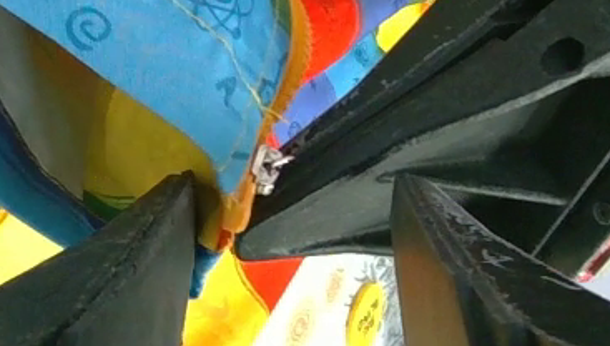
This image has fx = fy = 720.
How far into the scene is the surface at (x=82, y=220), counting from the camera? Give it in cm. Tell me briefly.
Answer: About 16.9 centimeters.
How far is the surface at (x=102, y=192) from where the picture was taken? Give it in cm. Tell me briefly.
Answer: Around 17.2 centimeters.
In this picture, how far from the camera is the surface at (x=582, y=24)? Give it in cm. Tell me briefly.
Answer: 13.7 centimeters.
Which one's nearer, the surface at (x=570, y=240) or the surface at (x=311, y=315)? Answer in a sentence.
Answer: The closer one is the surface at (x=570, y=240).
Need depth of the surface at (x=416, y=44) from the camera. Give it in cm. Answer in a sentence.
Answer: It's 15.4 centimeters away.
